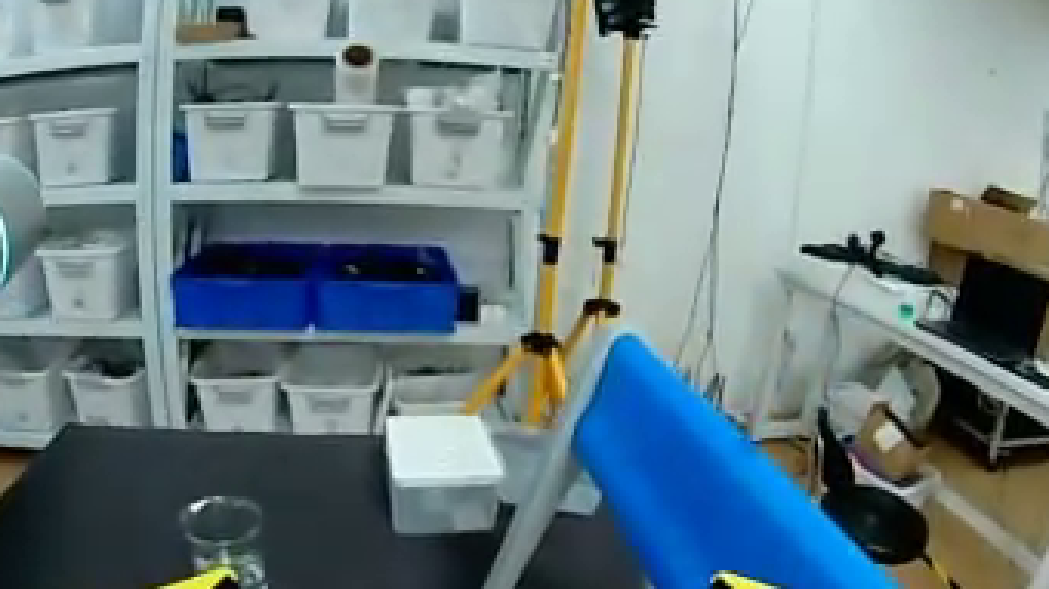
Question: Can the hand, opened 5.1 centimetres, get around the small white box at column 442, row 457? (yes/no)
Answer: no

